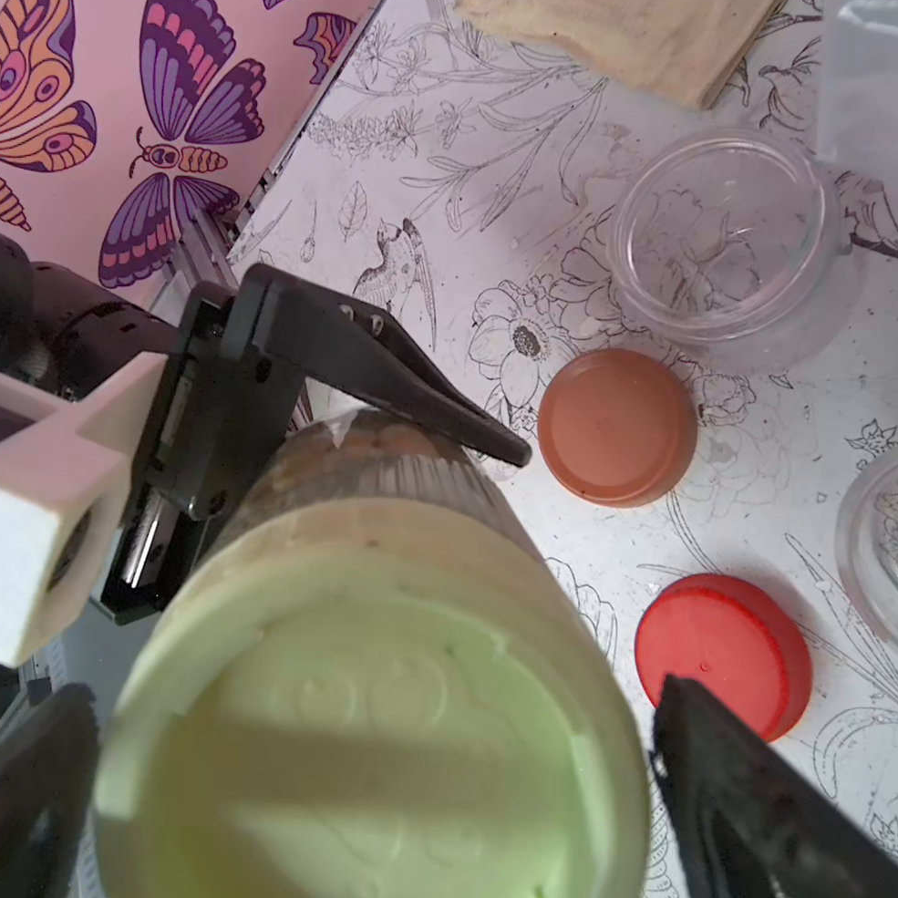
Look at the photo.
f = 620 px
(1) If air were blown at the red lid @ x=719, y=637 from the outside inward toward the photo's middle, which way would the red lid @ x=719, y=637 be pushed, right or left?
A: left
B: right
Solution: A: left
(2) Which of the red lid @ x=719, y=637 or the brown lid @ x=616, y=409 leaves more empty space between itself and the top of the image?
A: the brown lid
B: the red lid
Solution: B: the red lid
